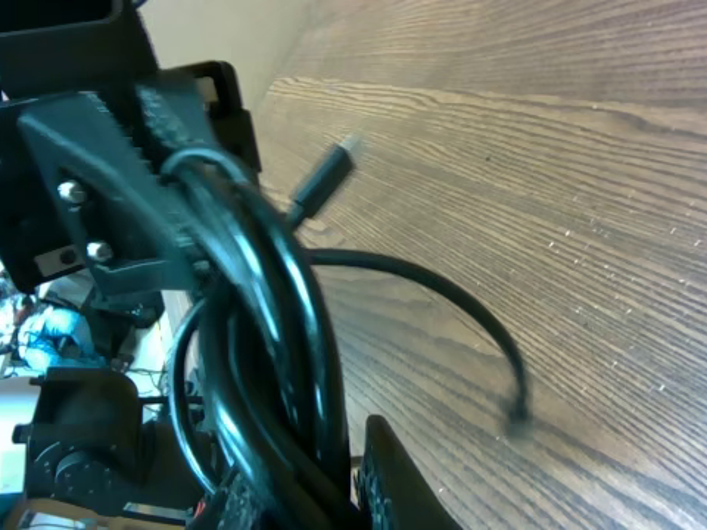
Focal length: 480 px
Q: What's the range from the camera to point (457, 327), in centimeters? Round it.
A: It's about 31 centimeters away.
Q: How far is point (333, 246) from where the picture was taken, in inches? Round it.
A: Roughly 18 inches.
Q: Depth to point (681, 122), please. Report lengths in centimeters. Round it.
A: Roughly 25 centimeters from the viewpoint.
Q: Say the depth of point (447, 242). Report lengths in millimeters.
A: Close to 347 millimeters.
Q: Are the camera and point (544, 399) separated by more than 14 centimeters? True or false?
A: True.
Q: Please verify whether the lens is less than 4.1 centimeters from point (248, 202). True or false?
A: False.
